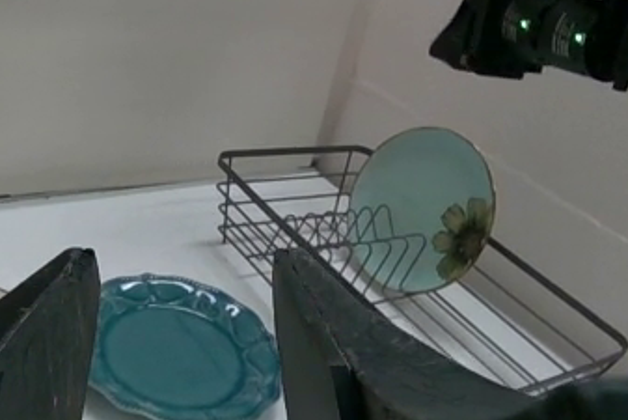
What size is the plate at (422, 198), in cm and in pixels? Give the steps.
Physical span ~ 18.5 cm
Opposite edges: (421, 127), (421, 292)
Span in the image = 292 - 127 = 165 px
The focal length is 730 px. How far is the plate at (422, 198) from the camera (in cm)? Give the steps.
Distance = focal length * physical span / span in the image = 730 * 18.5 / 165 = 81.8 cm
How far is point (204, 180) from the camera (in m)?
1.04
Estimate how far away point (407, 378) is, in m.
0.08
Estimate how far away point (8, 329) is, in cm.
9.7
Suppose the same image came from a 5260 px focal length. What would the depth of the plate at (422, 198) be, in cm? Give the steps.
Distance = focal length * physical span / span in the image = 5260 * 18.5 / 165 = 589.8 cm
